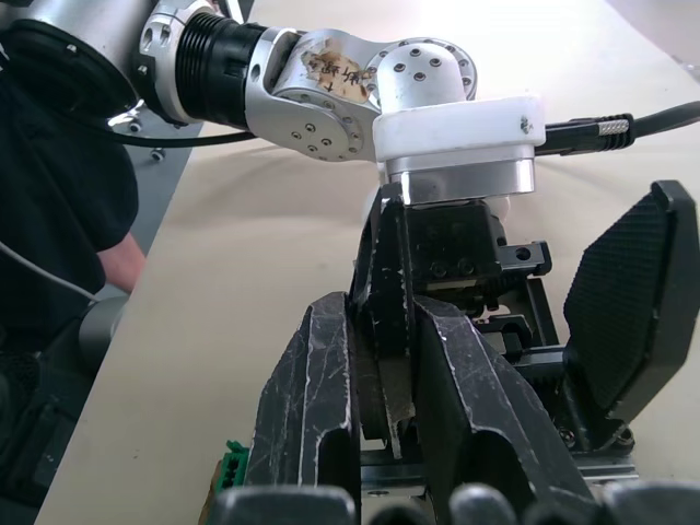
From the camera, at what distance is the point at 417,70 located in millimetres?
202

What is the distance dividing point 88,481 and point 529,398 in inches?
7.21

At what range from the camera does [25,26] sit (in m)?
0.21

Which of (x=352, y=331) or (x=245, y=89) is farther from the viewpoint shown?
(x=245, y=89)

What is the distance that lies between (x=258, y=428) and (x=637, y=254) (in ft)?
0.25

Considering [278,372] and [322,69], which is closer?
[278,372]

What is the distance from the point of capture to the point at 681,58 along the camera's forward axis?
32.6 centimetres

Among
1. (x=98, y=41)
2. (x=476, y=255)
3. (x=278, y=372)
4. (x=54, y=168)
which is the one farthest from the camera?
(x=54, y=168)

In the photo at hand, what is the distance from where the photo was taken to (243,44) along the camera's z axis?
0.23 metres

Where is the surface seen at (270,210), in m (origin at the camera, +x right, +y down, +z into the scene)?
(-0.050, -0.030, 0.264)

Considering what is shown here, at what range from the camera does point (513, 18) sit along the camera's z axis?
16.15 inches

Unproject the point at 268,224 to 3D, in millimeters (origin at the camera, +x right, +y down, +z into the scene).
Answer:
(-49, -21, 256)

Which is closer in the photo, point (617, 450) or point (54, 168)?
point (617, 450)

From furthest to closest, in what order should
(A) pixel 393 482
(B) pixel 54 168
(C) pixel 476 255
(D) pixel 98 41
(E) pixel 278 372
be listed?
(B) pixel 54 168 > (D) pixel 98 41 > (C) pixel 476 255 > (A) pixel 393 482 > (E) pixel 278 372

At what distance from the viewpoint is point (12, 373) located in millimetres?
306

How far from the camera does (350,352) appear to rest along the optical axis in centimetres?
7.3

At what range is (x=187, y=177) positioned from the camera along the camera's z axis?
0.976ft

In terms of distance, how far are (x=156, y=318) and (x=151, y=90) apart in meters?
0.13

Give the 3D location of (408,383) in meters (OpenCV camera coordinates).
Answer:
(0.011, 0.024, 0.084)

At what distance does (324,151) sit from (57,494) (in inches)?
7.92

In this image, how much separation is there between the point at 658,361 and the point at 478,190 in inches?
2.48

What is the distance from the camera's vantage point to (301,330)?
0.08 m

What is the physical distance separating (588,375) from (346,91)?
17.2 cm
